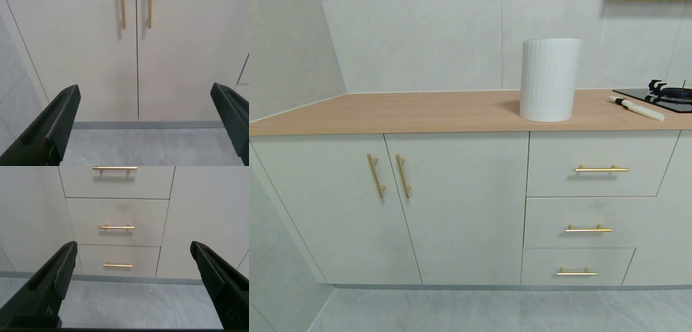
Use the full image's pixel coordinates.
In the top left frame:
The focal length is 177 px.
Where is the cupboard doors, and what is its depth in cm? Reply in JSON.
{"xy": [188, 51], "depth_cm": 60.7}
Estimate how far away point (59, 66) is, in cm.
65.7
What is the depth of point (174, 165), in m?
0.77
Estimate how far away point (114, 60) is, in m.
0.64
